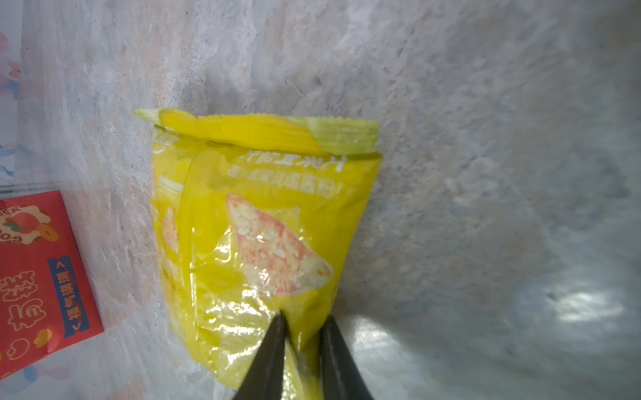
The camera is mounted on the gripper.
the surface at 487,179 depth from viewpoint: 7 centimetres.
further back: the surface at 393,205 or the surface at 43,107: The surface at 43,107.
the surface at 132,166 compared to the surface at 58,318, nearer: The surface at 132,166.
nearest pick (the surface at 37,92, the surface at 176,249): The surface at 176,249.
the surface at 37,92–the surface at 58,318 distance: 30 centimetres.
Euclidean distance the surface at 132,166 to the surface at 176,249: 13 centimetres.
